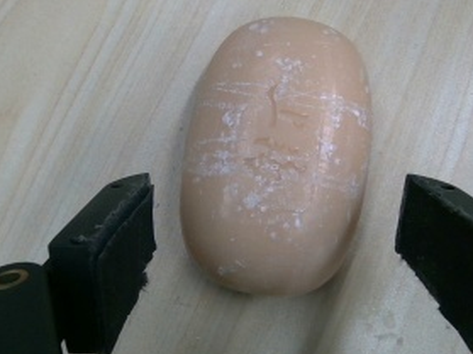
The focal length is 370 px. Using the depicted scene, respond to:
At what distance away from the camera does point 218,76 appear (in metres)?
0.12

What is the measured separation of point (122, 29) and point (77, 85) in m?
0.03

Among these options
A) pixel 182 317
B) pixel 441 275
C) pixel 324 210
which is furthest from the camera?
pixel 182 317

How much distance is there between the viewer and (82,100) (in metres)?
0.14

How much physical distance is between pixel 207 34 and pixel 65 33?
58 millimetres

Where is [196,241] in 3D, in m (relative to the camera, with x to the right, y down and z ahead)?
(-0.012, 0.019, 0.111)

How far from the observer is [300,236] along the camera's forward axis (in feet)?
0.34

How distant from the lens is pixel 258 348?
0.410ft

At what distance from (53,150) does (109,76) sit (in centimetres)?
3.5

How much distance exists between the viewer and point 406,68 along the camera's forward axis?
14.0 centimetres

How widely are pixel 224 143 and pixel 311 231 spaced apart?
0.04 meters

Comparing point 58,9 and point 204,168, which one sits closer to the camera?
point 204,168

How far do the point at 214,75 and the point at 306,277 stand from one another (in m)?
0.07

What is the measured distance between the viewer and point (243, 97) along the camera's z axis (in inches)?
4.47

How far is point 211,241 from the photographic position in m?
0.11

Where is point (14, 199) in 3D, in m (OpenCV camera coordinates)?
(-0.082, 0.008, 0.138)

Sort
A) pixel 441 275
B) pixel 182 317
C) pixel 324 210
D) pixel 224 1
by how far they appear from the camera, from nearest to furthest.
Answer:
pixel 441 275, pixel 324 210, pixel 182 317, pixel 224 1

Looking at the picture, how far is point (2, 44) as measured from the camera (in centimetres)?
14.9

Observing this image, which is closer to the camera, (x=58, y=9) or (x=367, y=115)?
(x=367, y=115)

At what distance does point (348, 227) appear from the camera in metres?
0.11

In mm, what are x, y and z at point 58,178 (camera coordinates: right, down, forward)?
(-66, 1, 138)
